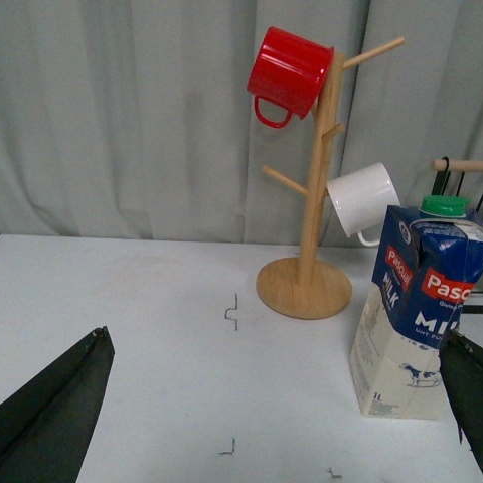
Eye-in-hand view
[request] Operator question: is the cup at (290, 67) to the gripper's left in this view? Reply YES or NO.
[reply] NO.
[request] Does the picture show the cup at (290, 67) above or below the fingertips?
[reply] Above.
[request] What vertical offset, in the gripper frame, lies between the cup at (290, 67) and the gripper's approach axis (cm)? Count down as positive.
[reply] -2.8
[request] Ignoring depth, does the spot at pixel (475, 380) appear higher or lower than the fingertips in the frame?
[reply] Lower.
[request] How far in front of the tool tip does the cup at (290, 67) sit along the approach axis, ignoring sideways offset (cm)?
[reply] 32.5
